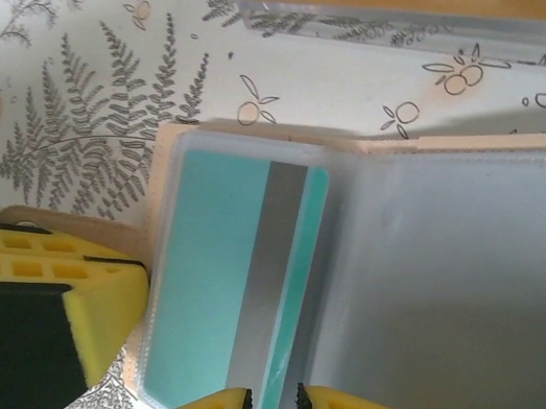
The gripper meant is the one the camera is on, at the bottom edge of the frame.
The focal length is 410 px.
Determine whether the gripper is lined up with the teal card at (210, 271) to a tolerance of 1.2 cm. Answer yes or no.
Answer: no
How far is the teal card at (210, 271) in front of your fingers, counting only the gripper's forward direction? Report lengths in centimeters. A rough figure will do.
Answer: Approx. 4 cm.
